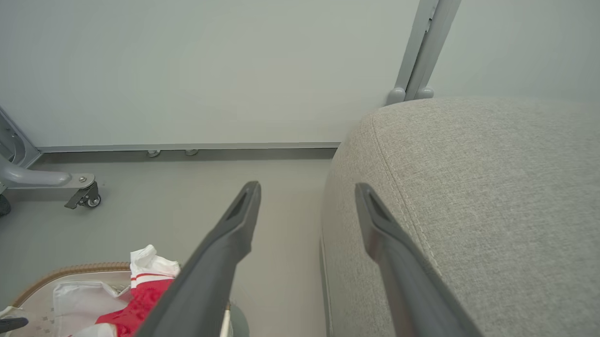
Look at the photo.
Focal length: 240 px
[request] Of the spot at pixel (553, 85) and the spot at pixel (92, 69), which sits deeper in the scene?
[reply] the spot at pixel (553, 85)
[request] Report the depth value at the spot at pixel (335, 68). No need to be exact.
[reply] 52 cm
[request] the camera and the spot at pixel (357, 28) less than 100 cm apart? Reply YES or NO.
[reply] YES
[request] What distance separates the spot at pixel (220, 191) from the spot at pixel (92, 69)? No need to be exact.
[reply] 38 cm
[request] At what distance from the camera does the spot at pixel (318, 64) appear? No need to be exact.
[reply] 51 cm
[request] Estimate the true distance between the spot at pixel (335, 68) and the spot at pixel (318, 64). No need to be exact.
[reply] 4 cm
